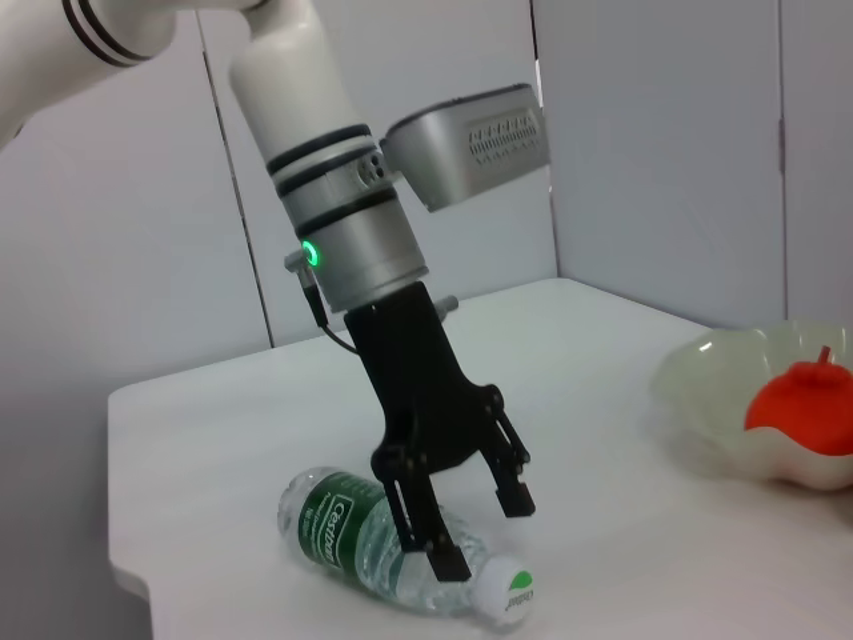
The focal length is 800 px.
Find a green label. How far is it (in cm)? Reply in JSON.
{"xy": [339, 506], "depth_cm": 48.3}
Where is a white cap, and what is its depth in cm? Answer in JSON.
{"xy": [501, 594], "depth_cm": 41.5}
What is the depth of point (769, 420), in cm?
53.4
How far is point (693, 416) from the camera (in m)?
0.57
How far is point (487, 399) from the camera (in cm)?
41.9
